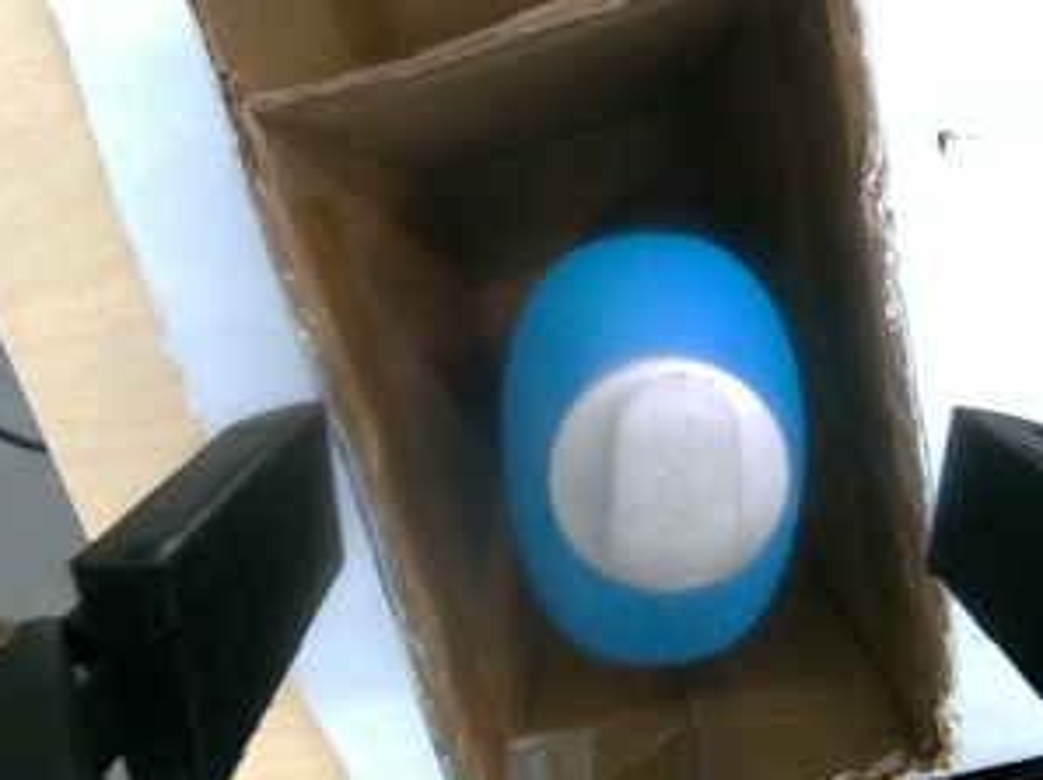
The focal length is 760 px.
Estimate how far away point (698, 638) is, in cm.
13.4
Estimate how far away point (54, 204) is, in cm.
31.0
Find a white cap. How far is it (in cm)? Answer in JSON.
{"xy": [670, 445], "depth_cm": 9.5}
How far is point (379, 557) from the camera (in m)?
0.14
